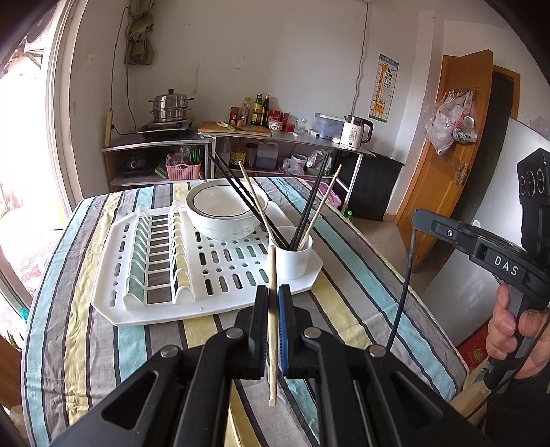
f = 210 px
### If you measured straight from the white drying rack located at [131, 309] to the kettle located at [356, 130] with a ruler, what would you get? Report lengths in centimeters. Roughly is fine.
147 cm

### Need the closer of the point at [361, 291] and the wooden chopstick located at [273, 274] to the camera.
the wooden chopstick located at [273, 274]

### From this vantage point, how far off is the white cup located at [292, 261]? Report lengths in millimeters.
310 mm

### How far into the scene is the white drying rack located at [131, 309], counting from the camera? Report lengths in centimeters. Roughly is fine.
24 cm

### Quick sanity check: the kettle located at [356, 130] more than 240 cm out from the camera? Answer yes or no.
no

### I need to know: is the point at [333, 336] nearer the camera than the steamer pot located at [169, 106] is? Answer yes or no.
yes

